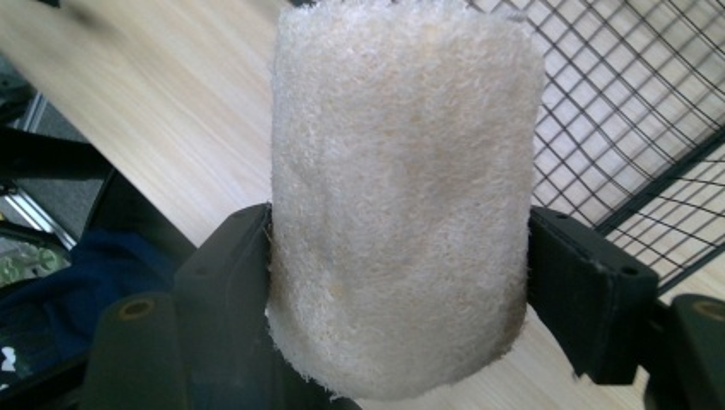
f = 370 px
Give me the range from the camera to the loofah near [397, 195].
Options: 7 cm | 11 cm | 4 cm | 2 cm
7 cm
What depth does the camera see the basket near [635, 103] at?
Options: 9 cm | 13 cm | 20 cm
20 cm
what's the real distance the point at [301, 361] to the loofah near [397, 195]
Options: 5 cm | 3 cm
5 cm
